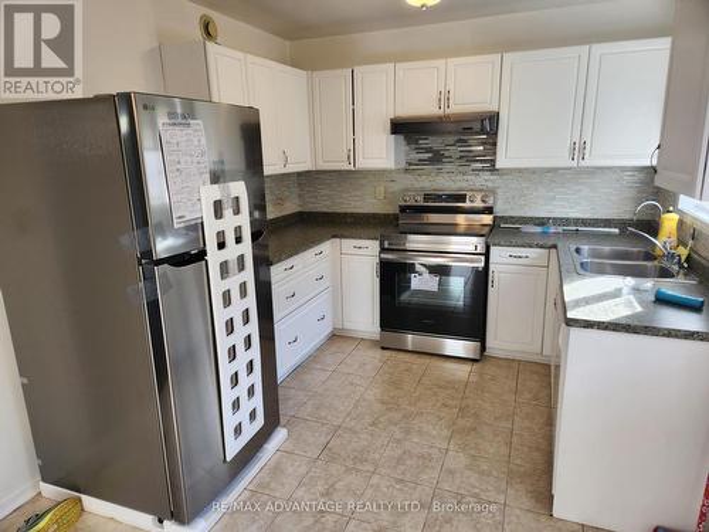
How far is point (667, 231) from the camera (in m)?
2.588
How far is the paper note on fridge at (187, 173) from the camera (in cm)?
160.5
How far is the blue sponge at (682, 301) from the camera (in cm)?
175.5
